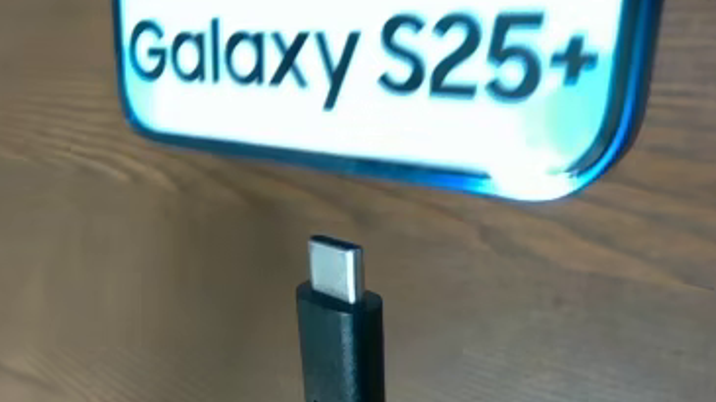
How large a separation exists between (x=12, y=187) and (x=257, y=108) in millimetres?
613

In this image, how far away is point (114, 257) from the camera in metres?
0.50

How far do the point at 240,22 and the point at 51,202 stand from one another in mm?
547

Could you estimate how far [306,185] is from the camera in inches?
15.92

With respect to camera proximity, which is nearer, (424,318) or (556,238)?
(556,238)

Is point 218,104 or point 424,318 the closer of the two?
point 218,104

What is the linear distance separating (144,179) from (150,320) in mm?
112

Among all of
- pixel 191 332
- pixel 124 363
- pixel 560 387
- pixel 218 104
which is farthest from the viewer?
pixel 124 363

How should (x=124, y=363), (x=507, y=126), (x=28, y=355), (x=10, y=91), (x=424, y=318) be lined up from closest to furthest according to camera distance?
(x=507, y=126) → (x=424, y=318) → (x=124, y=363) → (x=28, y=355) → (x=10, y=91)

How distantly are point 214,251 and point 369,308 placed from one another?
368 mm

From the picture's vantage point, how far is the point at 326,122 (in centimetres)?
7.6

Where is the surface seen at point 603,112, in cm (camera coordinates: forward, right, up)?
(5.8, 2.2, 0.8)

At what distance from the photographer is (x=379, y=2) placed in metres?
0.07

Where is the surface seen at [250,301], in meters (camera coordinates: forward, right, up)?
(0.411, -0.071, -0.066)

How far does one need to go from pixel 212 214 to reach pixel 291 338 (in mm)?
113

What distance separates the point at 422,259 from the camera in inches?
13.76

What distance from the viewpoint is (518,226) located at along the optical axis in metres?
0.32

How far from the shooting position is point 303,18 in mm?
76

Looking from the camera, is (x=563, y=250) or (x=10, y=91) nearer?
(x=563, y=250)

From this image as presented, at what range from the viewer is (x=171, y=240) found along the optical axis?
1.524 ft

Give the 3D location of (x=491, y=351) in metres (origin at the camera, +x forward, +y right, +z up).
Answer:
(0.317, 0.067, -0.076)

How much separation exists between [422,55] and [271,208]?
356 mm

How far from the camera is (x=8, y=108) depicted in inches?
25.04
